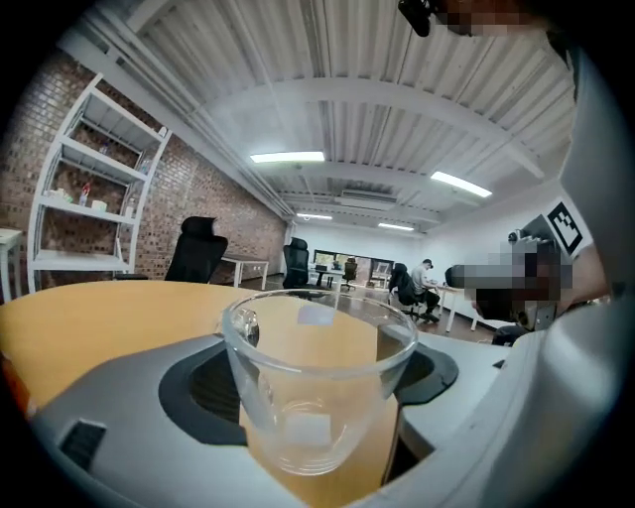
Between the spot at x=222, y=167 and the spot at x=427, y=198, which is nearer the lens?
the spot at x=222, y=167

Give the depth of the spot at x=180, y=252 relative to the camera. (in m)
0.99 m

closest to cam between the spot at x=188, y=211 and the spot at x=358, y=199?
the spot at x=188, y=211

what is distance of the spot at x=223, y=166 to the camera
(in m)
2.39 m

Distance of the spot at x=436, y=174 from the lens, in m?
1.62 m

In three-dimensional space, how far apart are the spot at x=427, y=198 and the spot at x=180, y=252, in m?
4.74 m

